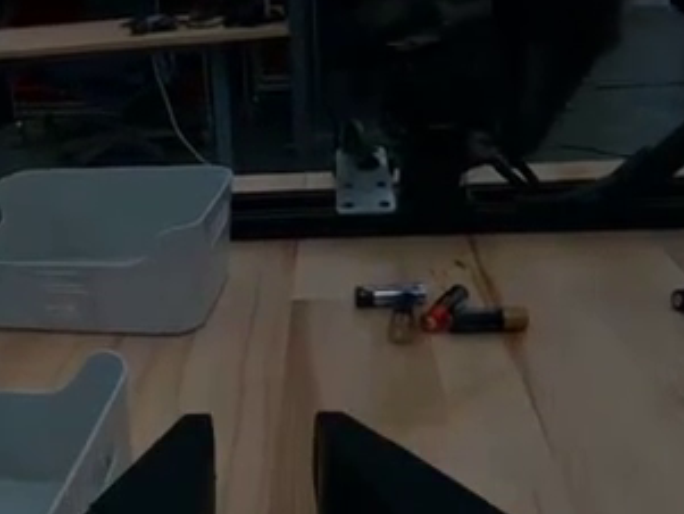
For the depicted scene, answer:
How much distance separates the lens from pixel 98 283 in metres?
0.48

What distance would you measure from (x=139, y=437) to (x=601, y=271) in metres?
0.36

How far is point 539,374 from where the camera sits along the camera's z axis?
45.6 centimetres

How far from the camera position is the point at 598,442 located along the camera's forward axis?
1.304 feet

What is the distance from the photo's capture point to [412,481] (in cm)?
8.1

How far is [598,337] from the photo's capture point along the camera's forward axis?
49.2cm

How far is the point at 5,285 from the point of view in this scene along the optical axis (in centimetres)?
48.2

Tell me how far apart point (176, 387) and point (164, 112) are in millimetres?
3011

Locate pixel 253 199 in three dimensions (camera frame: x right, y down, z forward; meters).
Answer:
(-0.085, -0.055, 0.699)

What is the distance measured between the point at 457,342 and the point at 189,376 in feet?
0.56

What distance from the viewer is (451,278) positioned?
57.3cm

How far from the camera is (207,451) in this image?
87 mm

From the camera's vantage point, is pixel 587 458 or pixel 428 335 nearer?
pixel 587 458

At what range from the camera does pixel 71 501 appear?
0.25m

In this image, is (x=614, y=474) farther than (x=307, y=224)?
No

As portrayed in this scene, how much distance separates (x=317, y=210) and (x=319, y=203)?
0.56 inches

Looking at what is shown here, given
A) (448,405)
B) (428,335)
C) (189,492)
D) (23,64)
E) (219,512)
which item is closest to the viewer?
(189,492)

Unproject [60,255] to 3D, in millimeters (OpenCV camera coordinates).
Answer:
(-241, -2, 602)

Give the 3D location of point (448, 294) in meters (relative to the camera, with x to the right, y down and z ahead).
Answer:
(0.070, 0.026, 0.524)

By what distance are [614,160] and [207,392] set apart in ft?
1.67

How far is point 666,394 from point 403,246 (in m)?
0.24

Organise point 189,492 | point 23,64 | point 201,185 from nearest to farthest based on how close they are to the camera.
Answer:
point 189,492
point 201,185
point 23,64

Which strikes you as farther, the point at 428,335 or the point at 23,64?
the point at 23,64
